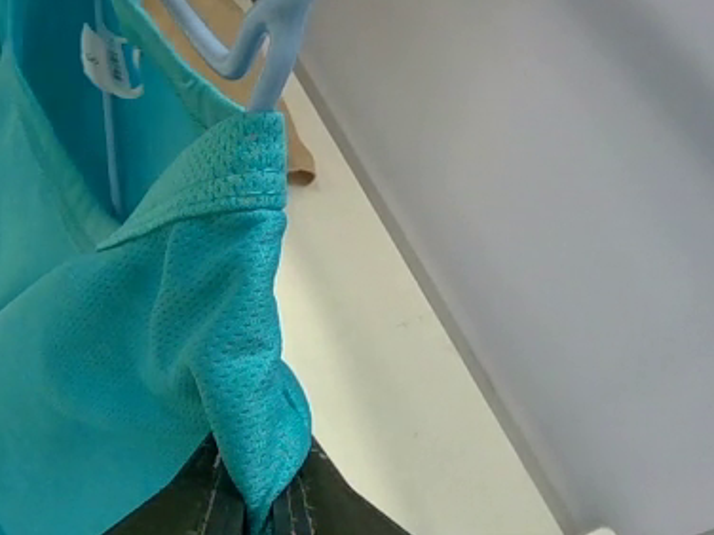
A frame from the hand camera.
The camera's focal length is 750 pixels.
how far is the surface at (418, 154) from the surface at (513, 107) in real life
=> 0.111 meters.
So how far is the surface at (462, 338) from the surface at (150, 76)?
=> 0.557 meters.
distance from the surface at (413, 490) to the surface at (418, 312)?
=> 0.172 meters.
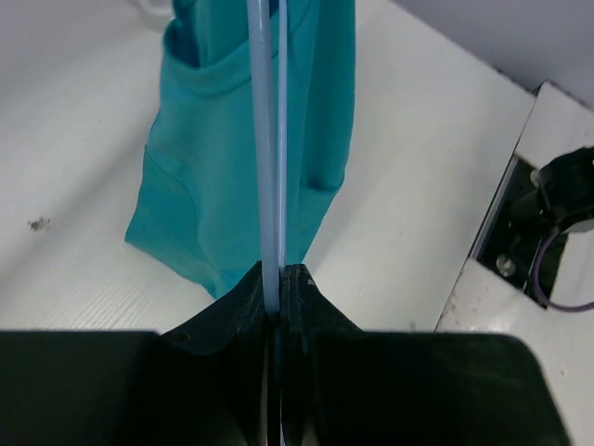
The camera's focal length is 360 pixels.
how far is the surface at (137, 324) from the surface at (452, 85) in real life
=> 0.571 meters.
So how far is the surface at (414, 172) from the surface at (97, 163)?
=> 0.408 meters.
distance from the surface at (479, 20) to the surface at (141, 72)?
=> 0.553 meters.
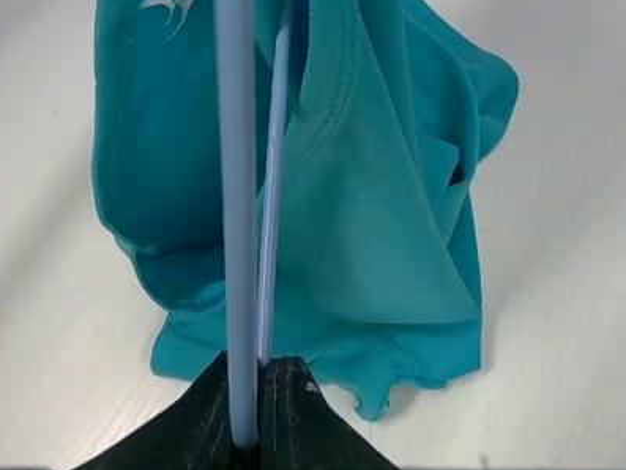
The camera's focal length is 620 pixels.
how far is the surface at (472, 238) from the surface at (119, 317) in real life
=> 0.221 meters.
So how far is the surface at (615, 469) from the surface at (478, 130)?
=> 0.201 meters.
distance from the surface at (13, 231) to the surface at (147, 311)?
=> 0.118 meters.
